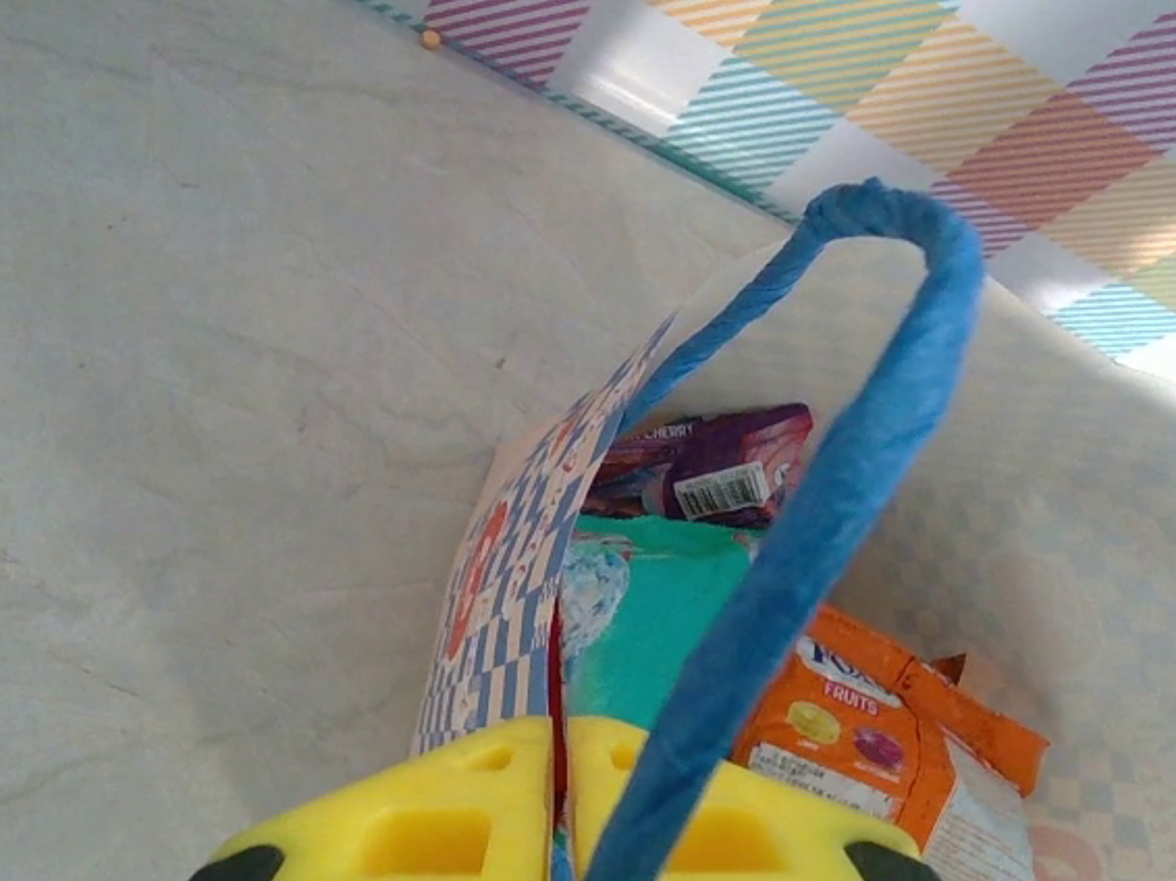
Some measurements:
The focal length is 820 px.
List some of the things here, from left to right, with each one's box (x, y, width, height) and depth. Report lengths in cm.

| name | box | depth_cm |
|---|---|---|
| teal snack package | [559, 517, 201, 212] | 26.2 |
| purple snack package | [584, 403, 228, 125] | 32.4 |

